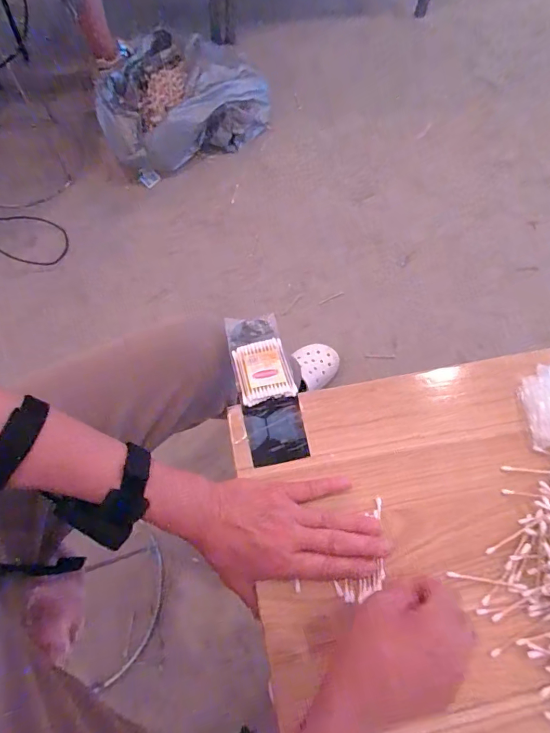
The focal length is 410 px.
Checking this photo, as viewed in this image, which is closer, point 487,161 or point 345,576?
point 345,576

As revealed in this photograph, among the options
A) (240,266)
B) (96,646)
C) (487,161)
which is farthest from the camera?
(487,161)

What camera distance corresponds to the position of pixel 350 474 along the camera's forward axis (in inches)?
16.99

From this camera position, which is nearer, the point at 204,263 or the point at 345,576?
the point at 345,576

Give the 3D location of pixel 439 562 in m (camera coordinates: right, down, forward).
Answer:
(0.154, 0.184, 0.410)

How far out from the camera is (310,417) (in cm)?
44.3

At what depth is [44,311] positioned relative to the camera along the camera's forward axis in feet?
3.340

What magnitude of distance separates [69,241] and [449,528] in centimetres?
109.6

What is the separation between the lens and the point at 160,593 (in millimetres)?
836

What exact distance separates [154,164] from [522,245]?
43.17 inches

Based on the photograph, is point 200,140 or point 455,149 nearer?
point 200,140

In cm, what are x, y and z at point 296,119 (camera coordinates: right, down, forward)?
(6.1, -79.2, 126.6)

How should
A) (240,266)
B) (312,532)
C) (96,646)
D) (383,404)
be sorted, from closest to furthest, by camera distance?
(312,532) → (383,404) → (96,646) → (240,266)

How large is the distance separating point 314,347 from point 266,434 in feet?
1.820

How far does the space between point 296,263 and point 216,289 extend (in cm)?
23.3

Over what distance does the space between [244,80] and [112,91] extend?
39.5 cm

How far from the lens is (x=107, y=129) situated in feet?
3.901

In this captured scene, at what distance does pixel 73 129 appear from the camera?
1.201 metres

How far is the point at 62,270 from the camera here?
104.7 cm

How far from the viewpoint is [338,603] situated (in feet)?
1.277

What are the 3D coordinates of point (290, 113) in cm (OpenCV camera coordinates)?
(4.3, -81.6, 127.0)

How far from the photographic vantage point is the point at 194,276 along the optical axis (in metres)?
1.088

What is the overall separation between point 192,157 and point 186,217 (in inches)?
7.59
